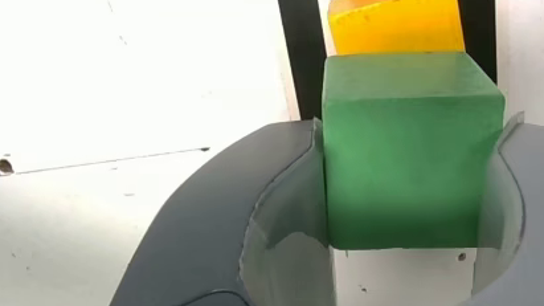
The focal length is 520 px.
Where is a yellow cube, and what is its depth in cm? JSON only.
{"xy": [403, 15], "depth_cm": 15.7}
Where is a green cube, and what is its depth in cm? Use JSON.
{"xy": [441, 121], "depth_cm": 10.7}
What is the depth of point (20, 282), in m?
0.313
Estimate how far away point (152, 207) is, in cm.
28.6
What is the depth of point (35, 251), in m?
0.302
